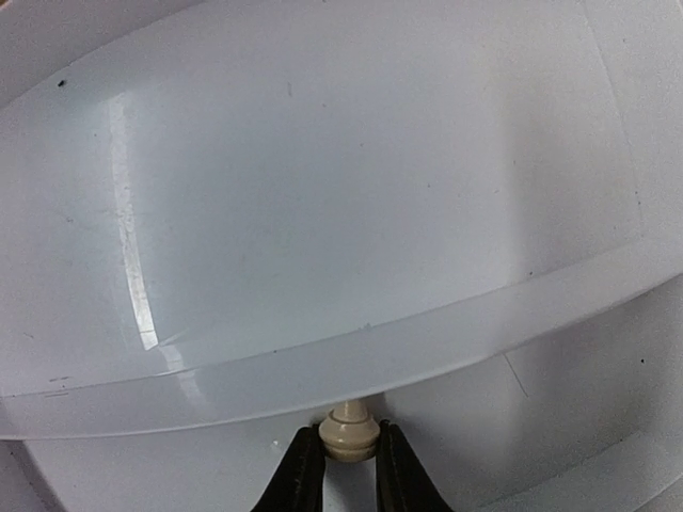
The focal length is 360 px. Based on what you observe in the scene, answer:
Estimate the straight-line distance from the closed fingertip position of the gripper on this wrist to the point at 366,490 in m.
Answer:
0.022

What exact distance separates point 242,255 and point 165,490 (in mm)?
88

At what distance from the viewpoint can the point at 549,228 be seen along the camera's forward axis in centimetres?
9.0

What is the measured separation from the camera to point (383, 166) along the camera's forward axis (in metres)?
0.087

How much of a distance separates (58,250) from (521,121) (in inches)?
5.44

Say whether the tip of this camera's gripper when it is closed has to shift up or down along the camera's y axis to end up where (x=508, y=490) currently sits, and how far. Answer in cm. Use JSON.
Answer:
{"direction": "down", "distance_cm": 3.0}

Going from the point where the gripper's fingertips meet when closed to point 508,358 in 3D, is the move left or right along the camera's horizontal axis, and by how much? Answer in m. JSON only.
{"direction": "right", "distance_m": 0.046}

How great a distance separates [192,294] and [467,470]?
0.099 m

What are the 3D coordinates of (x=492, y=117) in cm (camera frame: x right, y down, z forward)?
(3.9, -3.6, 8.6)

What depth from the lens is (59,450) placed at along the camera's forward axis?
3.71 inches

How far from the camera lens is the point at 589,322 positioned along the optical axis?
0.093 metres

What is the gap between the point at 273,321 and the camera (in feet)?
0.295

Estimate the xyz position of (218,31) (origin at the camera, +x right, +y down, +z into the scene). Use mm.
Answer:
(-33, -59, 81)

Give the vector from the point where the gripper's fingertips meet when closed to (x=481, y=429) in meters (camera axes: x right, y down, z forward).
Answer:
(0.040, 0.001, 0.002)

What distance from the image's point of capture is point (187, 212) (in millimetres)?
86

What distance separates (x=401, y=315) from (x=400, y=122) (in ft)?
0.159

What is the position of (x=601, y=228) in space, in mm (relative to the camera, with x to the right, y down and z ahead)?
(78, -8, 91)

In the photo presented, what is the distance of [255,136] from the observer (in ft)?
0.278

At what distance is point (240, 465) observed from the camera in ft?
0.311

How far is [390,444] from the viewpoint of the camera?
0.262 ft

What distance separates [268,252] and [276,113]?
0.113ft
